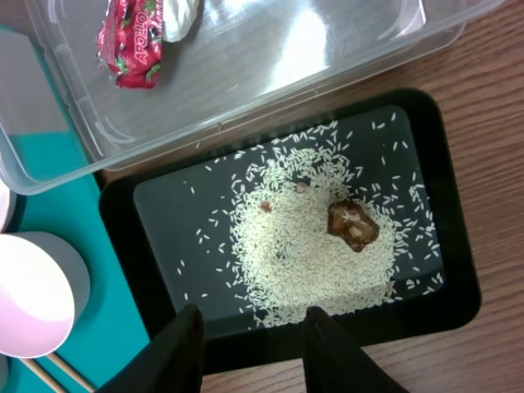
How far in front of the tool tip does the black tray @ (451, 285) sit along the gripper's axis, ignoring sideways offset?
17 cm
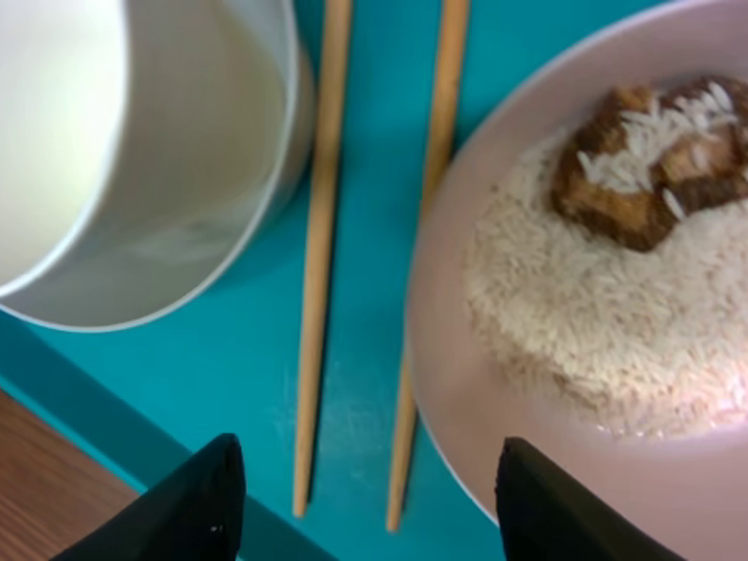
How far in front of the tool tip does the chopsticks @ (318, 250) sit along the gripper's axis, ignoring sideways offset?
7 cm
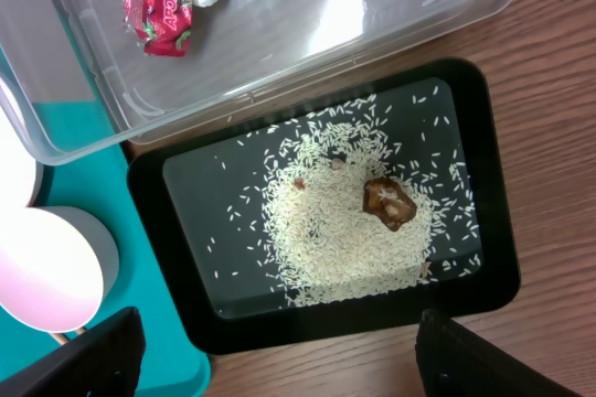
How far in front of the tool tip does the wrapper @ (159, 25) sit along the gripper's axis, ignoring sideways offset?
19 cm
